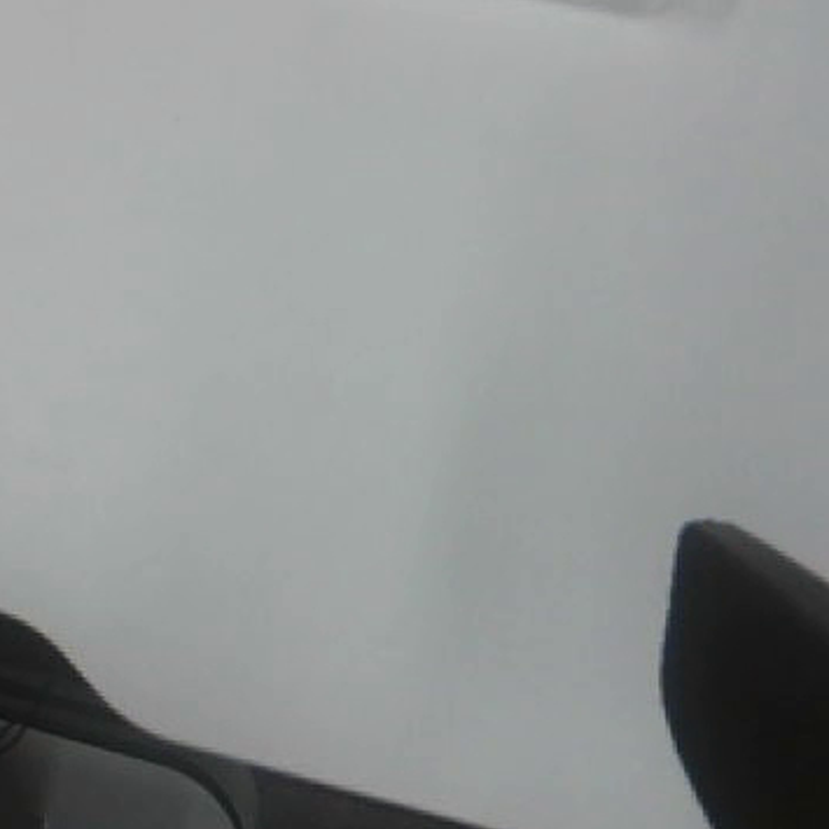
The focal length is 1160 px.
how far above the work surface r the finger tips The drop is 24.1 centimetres.
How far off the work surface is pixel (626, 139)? It's 0.0 centimetres up.
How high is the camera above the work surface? The camera is at 36.4 centimetres.
